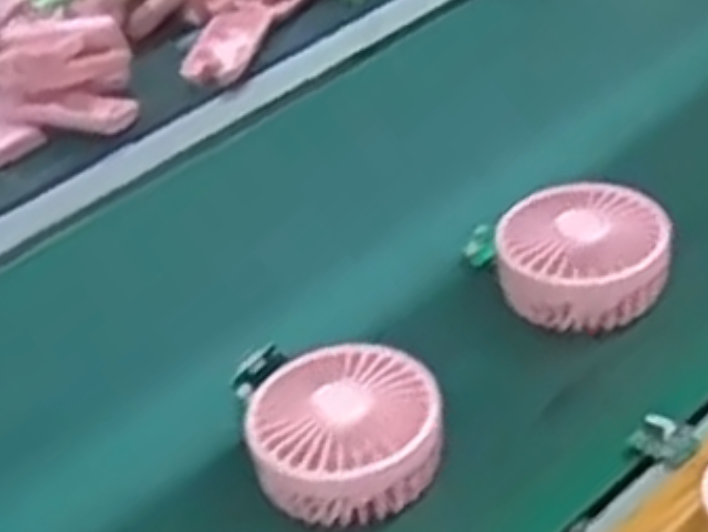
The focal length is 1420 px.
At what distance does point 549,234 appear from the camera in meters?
0.75

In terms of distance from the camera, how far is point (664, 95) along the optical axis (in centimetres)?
165.7

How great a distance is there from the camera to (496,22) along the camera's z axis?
1.62m

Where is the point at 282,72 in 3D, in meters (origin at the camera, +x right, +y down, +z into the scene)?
(-0.051, -0.138, 1.013)

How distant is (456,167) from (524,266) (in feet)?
2.98

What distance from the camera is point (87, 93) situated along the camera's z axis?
975mm

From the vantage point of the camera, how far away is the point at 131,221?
1.12 metres

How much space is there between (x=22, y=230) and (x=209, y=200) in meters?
0.32

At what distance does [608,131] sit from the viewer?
1666 mm

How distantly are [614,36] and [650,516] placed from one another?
3.601 feet

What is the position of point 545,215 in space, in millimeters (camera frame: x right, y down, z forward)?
(103, -27, 762)

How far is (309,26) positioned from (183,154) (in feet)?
0.47

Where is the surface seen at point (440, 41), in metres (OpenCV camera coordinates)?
(0.098, -0.257, 1.616)

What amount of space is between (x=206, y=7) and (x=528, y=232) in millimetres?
422

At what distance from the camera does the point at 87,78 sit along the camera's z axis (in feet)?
3.23

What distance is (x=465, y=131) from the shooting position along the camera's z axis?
1.64 meters

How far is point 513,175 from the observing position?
164.9 cm

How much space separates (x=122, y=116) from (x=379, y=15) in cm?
21.8
